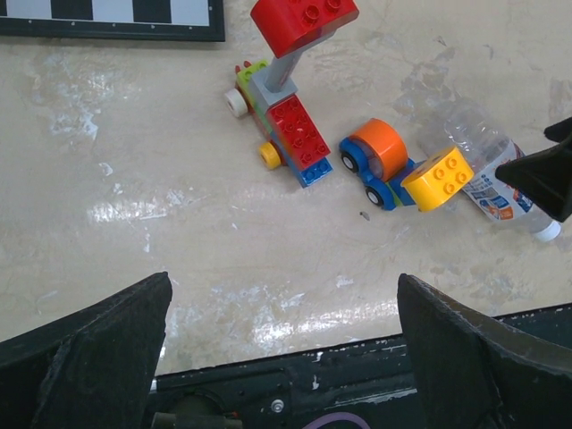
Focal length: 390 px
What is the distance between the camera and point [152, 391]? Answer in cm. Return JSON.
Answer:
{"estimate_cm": 38.1}
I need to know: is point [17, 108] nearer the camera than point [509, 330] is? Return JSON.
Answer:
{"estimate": false}
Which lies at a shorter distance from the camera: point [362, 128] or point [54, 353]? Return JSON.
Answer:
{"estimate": "point [54, 353]"}
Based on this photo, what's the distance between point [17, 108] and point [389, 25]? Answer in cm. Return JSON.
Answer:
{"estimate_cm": 40.2}
